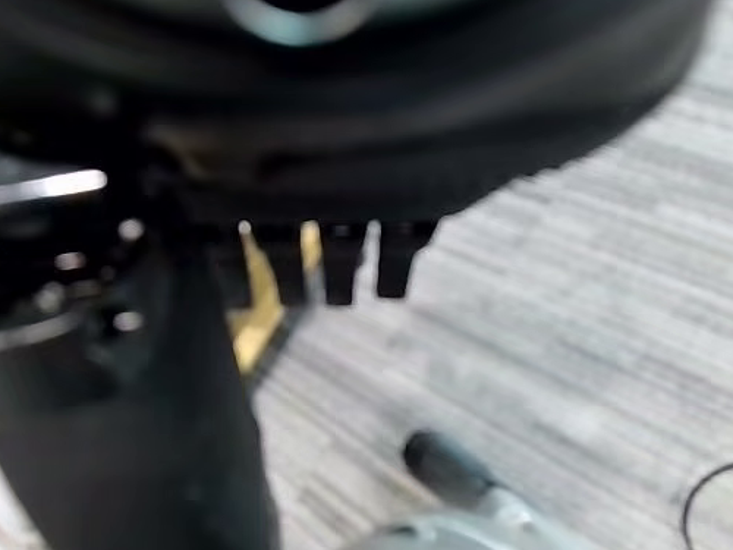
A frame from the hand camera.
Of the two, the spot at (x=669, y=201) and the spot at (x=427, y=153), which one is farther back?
the spot at (x=669, y=201)
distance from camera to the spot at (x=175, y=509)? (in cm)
around 8.2 centimeters
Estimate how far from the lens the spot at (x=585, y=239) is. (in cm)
around 58.4 centimeters
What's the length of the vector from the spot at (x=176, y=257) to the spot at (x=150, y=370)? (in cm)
around 1.9 centimeters
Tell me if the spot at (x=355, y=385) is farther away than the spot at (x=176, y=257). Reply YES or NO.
YES
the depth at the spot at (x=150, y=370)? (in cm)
around 7.0 centimeters
